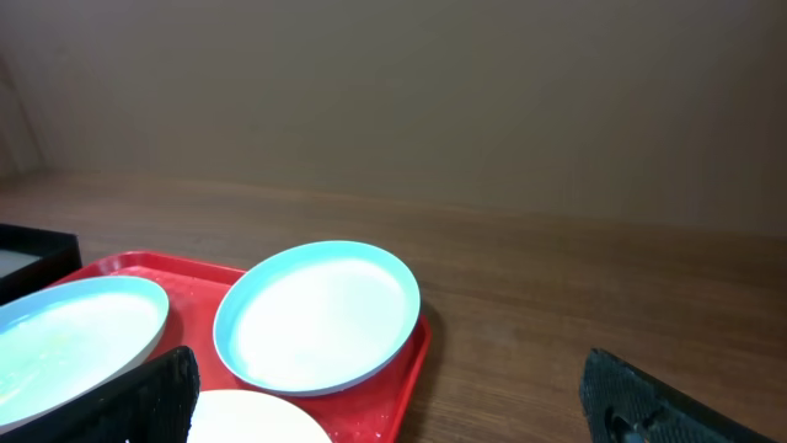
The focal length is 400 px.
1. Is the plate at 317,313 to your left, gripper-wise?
yep
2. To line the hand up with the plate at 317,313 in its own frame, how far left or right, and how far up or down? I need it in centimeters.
left: 7.1 centimeters, then down: 17.0 centimeters
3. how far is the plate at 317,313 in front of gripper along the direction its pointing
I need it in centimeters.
approx. 24.1 centimeters
